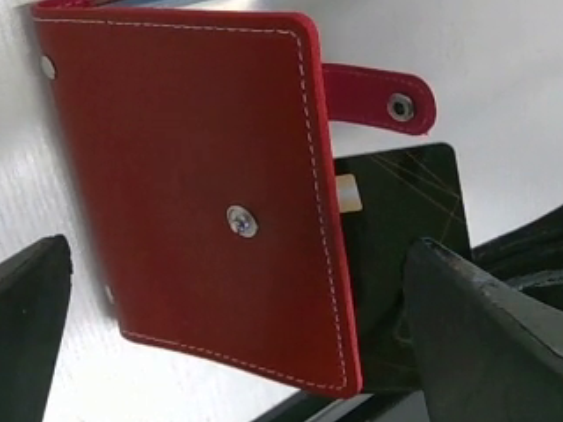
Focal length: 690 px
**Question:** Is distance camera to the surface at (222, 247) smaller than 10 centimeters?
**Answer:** No

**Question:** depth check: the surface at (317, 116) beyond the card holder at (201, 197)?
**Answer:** No

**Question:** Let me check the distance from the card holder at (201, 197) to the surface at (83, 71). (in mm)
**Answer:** 44 millimeters

